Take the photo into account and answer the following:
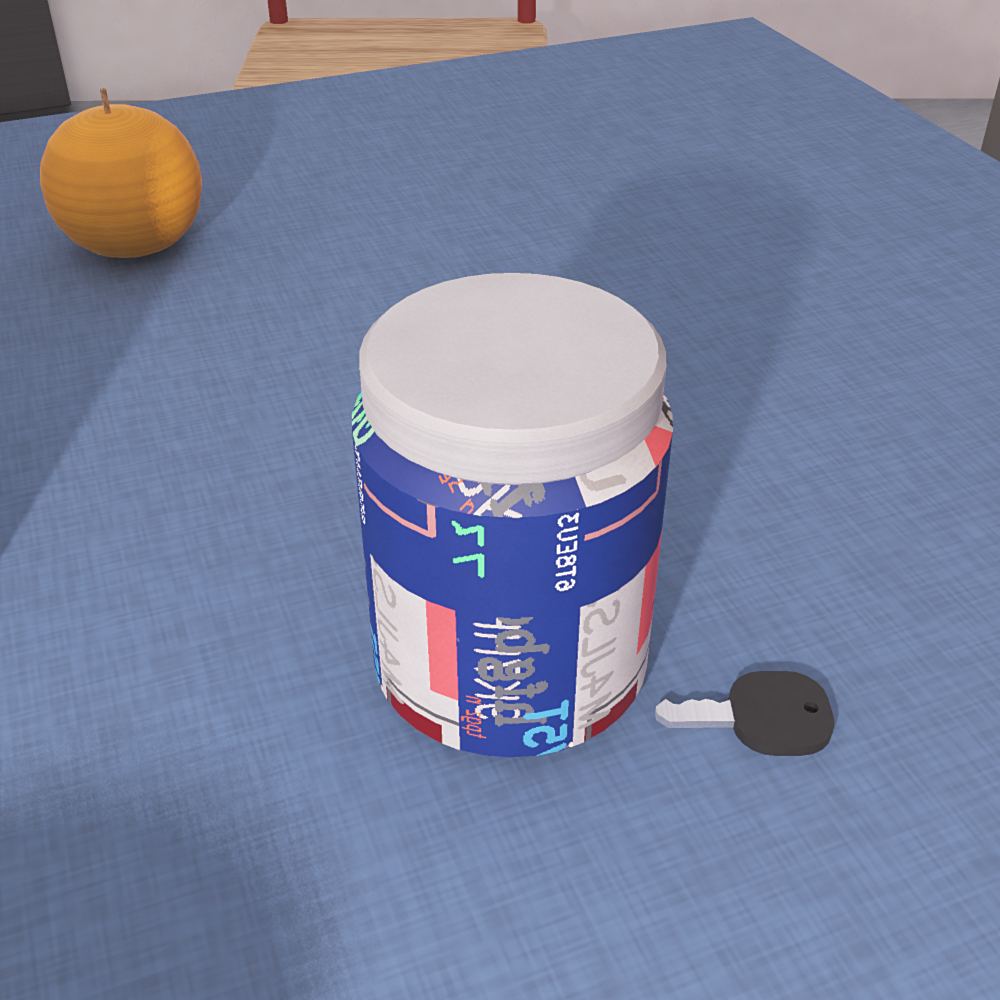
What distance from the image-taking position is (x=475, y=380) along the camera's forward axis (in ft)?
0.894

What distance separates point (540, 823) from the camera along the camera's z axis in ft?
1.017

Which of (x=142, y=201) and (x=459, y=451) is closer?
(x=459, y=451)

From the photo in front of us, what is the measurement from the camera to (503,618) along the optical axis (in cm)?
28.7

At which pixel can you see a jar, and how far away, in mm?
[511,508], 267 mm

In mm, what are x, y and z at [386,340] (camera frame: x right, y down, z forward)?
(-27, -37, 285)

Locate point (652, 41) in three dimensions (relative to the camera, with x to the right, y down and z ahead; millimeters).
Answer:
(95, -285, 758)

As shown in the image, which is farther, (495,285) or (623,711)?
(623,711)

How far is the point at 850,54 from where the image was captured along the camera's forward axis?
2773 mm

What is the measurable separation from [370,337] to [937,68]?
287.4cm

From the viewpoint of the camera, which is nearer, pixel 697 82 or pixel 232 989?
pixel 232 989

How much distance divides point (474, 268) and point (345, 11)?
2407 mm

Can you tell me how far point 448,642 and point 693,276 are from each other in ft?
0.931

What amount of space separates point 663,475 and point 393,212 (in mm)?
327

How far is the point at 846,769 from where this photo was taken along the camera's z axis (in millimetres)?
323

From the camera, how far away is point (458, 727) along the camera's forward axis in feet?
1.033

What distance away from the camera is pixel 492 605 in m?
0.284

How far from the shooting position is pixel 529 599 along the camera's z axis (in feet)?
0.928
